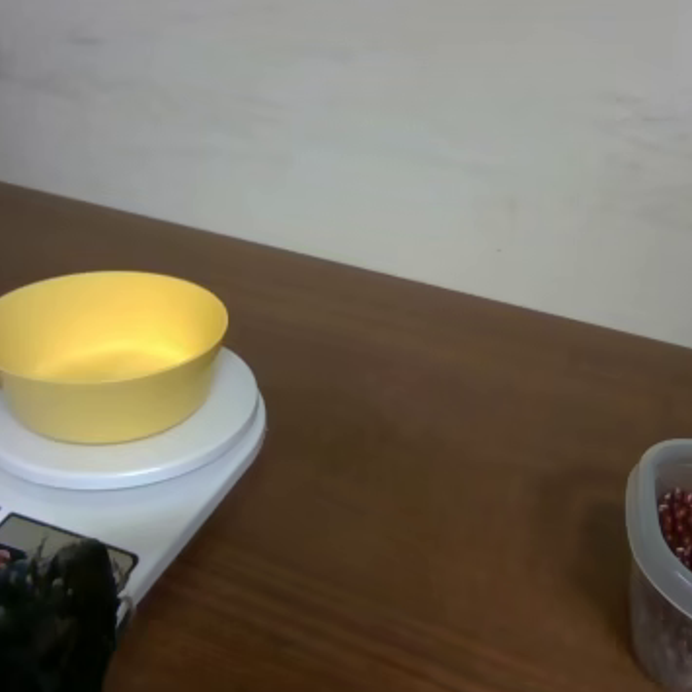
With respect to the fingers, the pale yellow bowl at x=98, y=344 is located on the left.
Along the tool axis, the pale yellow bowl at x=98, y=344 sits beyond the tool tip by 10.3in.
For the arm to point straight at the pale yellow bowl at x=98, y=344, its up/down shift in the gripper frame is 3.2in down.
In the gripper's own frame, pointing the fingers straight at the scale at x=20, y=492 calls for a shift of 7.5in left and 4.5in down.
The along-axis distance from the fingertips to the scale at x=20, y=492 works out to 6.6in.
